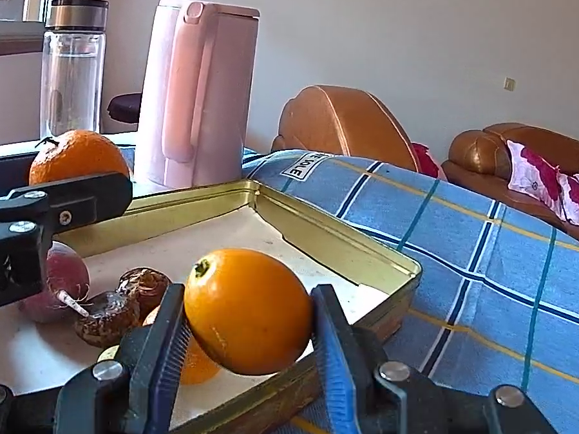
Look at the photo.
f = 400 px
If a horizontal line swept up the image from its bottom edge, which would it touch first, the small orange at column 75, row 152 or the smooth yellow-orange oval fruit at column 247, row 306? The smooth yellow-orange oval fruit.
After mirroring the image left-to-right, is the small orange at column 75, row 152 on the left or right side? Right.
Cutting a taut straight cable from the camera to each object, which object, the smooth yellow-orange oval fruit at column 247, row 306 or the small orange at column 75, row 152, gets the shorter cable? The smooth yellow-orange oval fruit.
Suppose the picture is mirrored top-to-bottom. Is the small orange at column 75, row 152 then to the left or right of the smooth yellow-orange oval fruit at column 247, row 306? Left.
